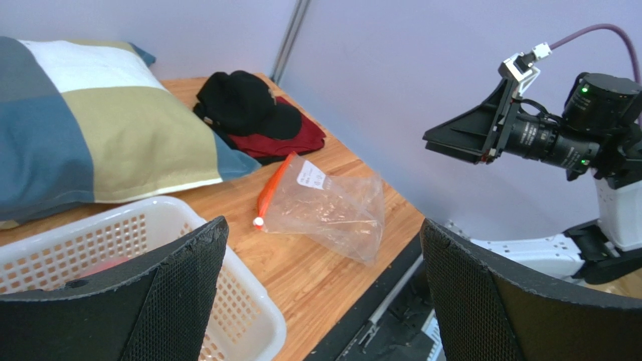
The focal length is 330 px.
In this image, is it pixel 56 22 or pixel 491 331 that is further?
pixel 56 22

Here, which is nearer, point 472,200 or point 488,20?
point 488,20

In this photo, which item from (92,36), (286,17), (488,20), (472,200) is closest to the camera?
(92,36)

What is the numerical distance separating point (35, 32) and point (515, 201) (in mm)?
1061

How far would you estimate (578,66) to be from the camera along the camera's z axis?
25.62 inches

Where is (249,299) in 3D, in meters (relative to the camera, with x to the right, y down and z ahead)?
(-0.098, 0.148, 0.415)

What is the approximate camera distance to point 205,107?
0.74 meters

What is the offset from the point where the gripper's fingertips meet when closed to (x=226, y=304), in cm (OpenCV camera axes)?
(-13.3, 14.4, 28.7)

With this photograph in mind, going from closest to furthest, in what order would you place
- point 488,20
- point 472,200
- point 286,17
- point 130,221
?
point 130,221
point 488,20
point 472,200
point 286,17

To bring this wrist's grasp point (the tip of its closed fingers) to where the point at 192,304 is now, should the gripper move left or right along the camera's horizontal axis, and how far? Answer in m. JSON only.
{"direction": "left", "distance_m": 0.044}

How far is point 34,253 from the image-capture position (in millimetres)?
343

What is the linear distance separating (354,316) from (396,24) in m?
0.71

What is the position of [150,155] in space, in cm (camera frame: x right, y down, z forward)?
(-26.8, -4.4, 49.6)

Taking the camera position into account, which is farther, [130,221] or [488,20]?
[488,20]

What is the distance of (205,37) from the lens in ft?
2.71

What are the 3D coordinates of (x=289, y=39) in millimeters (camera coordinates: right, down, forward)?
(-114, -459, 1034)

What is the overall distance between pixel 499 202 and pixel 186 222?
0.74 meters

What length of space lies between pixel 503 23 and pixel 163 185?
2.499ft

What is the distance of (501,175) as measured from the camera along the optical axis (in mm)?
809

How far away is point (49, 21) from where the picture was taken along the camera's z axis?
573mm

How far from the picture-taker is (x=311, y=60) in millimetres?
1024

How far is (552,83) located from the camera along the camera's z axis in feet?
2.25

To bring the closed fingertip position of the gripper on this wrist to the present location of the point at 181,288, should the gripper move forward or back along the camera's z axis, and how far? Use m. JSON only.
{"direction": "back", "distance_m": 0.049}

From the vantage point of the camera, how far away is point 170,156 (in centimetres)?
52.2

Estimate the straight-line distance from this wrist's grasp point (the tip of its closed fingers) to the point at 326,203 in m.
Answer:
0.50

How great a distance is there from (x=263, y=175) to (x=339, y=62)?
1.497ft

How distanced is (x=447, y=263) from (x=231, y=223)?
533 millimetres
